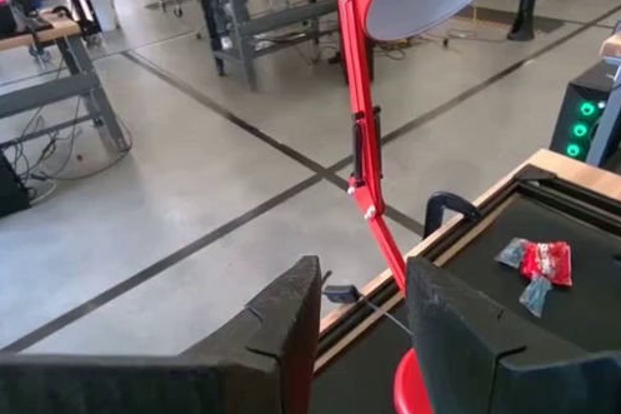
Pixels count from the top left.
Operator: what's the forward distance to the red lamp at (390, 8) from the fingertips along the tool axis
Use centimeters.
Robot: Roughly 21.3 centimeters.
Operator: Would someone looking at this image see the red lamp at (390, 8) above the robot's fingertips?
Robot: Yes.
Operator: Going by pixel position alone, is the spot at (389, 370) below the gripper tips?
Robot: Yes.
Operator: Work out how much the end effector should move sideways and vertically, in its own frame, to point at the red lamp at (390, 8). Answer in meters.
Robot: Move the gripper 0.031 meters right and 0.090 meters up.
